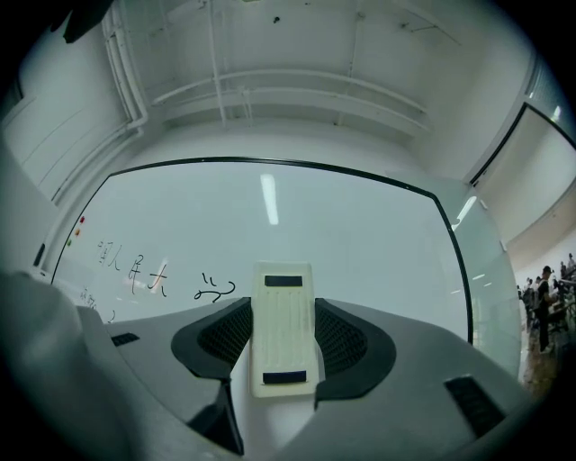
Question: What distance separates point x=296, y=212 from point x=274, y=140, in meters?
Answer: Just about 1.215 m.

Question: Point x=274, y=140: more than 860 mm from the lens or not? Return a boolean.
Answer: true

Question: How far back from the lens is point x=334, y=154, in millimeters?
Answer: Approximately 1016 mm.

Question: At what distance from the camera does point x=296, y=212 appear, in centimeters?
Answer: I'd estimate 19.1 cm.

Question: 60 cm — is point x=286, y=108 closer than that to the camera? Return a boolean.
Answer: false

